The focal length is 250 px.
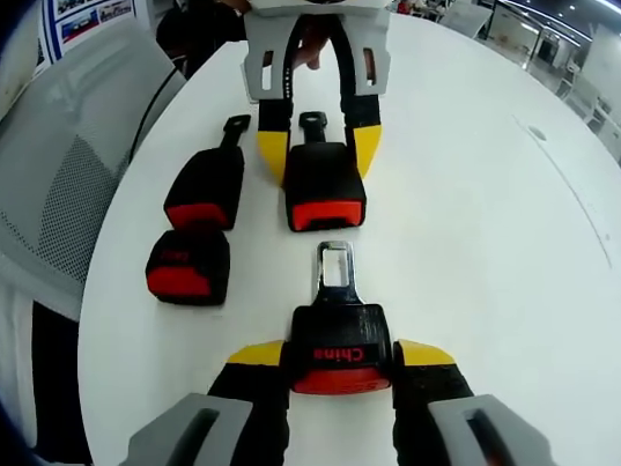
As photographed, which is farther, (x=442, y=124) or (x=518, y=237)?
(x=442, y=124)

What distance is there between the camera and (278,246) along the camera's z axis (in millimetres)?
168

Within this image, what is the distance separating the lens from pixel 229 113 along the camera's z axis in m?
0.278

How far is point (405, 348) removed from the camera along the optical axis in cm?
9.4

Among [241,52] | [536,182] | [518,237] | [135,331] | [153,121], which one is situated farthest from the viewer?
[241,52]

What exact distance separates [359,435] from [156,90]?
49.8 cm

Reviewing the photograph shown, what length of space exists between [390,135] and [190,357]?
0.856ft

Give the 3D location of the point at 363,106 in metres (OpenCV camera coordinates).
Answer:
(0.035, -0.087, 0.151)

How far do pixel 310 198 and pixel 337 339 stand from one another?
0.274 ft

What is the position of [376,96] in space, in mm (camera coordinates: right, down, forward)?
(44, -95, 147)

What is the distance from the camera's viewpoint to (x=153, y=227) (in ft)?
0.597

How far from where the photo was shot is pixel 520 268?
151 millimetres

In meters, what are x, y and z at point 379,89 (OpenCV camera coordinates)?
(0.046, -0.100, 0.144)

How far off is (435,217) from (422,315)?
0.274ft

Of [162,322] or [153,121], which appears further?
[153,121]

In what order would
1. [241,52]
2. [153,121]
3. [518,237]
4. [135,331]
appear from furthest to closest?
[241,52], [153,121], [518,237], [135,331]

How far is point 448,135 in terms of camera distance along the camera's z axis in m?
0.235

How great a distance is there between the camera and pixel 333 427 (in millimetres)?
103

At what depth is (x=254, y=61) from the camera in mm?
126

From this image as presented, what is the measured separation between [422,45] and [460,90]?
29.4cm

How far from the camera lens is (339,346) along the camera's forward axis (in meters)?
0.107

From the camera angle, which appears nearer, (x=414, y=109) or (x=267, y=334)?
(x=267, y=334)

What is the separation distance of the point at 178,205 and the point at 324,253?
0.335 ft
